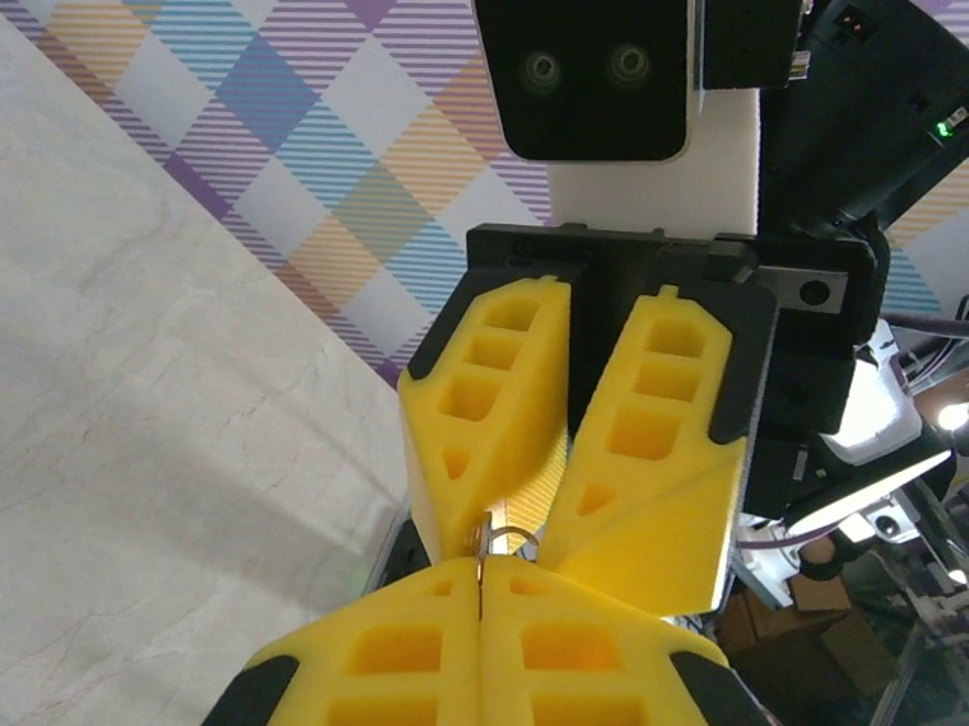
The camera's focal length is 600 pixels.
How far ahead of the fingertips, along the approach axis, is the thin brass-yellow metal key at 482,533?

0.7 cm.

